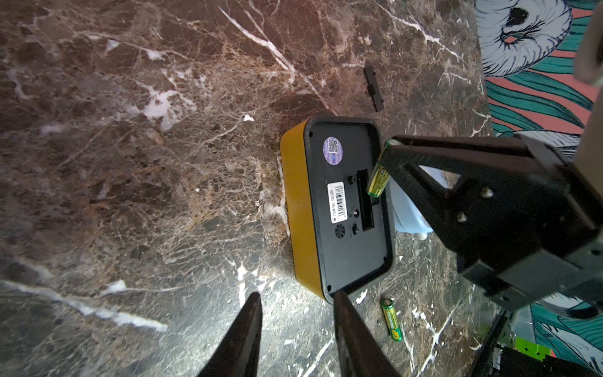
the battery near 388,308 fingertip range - 213 millimeters
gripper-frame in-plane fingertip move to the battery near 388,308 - 111 millimeters right and 152 millimeters down
